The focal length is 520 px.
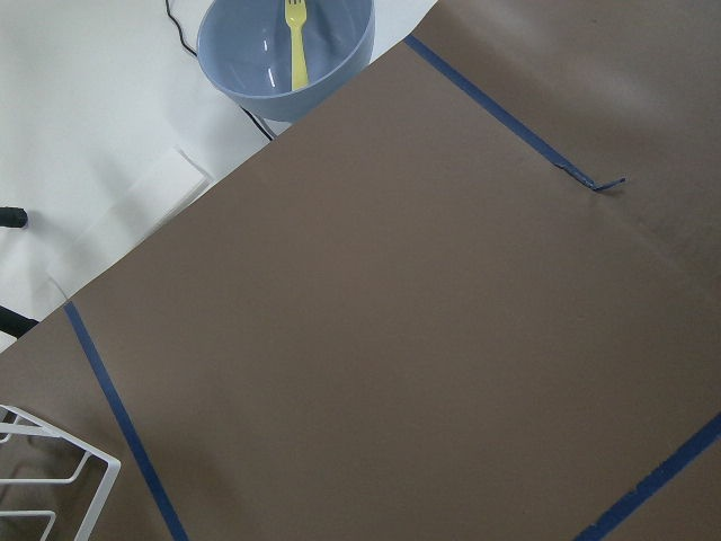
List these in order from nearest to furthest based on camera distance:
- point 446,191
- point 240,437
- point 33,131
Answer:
point 240,437
point 446,191
point 33,131

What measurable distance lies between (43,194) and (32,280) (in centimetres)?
11.9

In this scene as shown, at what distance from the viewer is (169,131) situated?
0.65 meters

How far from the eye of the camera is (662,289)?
1.187 feet

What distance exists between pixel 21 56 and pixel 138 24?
0.637 ft

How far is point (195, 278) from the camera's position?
0.45 meters

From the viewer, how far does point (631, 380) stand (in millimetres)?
346

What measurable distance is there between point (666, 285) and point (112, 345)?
1.430ft

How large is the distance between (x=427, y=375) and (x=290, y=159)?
0.23 meters

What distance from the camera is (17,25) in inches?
31.66

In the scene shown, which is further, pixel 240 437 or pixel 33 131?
pixel 33 131

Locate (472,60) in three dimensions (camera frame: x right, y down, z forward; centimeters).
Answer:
(9.9, -19.0, 46.6)

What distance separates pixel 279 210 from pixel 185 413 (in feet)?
0.60

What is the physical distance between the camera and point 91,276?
1.954 feet

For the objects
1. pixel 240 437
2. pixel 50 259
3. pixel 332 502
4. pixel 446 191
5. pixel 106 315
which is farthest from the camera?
pixel 50 259

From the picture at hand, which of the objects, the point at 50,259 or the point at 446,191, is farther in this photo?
the point at 50,259

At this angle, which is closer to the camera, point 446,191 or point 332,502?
point 332,502

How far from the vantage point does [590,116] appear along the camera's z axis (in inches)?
16.57

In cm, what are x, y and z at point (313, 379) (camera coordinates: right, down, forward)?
(-3.6, 8.0, 39.6)

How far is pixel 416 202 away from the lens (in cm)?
42.9

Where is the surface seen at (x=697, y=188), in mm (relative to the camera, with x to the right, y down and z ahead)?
(246, -62, 381)

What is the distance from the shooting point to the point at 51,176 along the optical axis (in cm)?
67.3

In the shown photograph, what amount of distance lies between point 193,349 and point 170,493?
108mm
